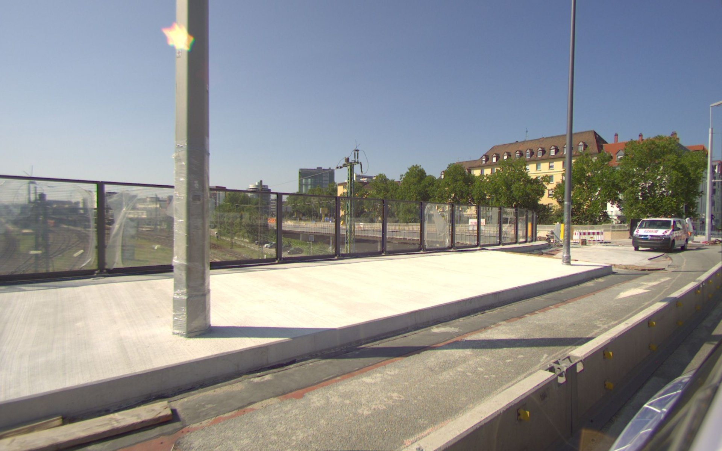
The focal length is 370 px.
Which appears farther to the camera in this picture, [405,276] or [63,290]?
[405,276]

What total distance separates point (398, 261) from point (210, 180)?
7.11 meters

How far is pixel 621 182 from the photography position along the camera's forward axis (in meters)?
67.7

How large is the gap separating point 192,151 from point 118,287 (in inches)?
140

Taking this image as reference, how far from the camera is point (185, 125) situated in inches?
164

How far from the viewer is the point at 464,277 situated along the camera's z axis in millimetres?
8467

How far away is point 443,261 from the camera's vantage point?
437 inches

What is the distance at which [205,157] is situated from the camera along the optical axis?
4317mm

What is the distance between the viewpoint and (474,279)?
27.5 ft

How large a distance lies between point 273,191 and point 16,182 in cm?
510

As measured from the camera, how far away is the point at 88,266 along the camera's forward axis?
7.44m

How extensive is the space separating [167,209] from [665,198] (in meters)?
75.8

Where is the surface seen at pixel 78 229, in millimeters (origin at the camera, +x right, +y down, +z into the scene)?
(-5436, 160, 7309)

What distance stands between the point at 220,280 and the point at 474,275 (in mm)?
5650

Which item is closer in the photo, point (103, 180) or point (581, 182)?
point (103, 180)

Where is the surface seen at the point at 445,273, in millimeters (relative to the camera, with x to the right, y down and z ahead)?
(2111, 1204, 8850)

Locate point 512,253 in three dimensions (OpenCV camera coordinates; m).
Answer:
(5.82, 1.16, 13.91)

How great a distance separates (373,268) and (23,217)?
710 cm

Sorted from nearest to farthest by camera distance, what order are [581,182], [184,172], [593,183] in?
[184,172] < [593,183] < [581,182]

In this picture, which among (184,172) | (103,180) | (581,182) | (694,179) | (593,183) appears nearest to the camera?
(184,172)

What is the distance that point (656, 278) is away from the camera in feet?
33.2

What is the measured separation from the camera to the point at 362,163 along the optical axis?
2557 cm
